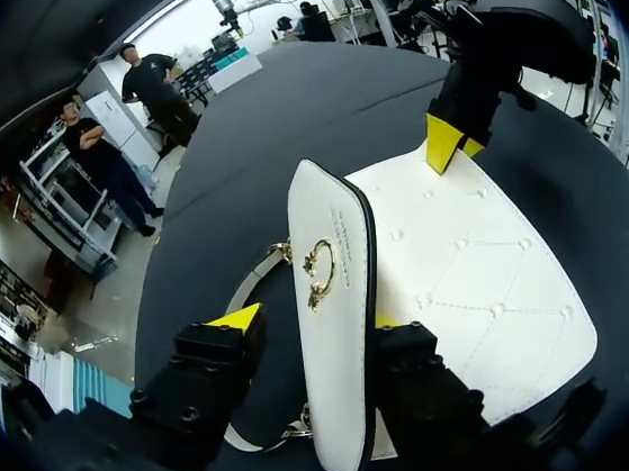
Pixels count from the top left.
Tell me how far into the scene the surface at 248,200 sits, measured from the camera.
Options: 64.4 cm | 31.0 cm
31.0 cm
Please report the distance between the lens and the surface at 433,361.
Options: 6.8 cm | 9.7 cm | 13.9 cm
6.8 cm
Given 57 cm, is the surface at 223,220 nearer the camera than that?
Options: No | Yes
Yes
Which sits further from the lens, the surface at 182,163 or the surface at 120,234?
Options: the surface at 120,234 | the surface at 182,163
the surface at 120,234
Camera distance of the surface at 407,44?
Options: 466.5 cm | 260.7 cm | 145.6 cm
145.6 cm
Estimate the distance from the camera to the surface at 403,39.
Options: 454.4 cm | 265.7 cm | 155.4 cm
155.4 cm
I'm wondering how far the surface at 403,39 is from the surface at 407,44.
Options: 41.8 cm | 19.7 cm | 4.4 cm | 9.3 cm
19.7 cm
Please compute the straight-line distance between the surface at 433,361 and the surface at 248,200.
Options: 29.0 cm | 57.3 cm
29.0 cm
